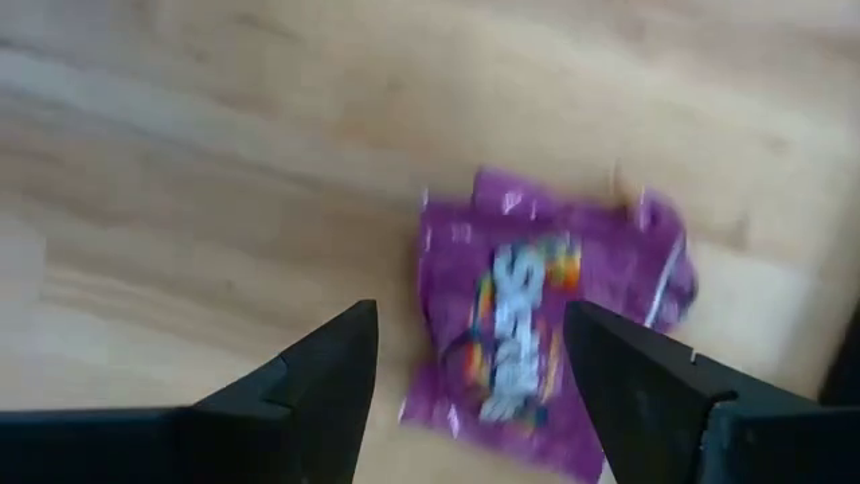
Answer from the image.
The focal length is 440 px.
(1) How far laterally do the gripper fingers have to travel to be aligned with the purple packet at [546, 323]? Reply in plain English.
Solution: From here, 2.1 centimetres to the right.
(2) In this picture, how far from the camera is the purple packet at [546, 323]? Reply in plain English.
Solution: 12.6 centimetres.
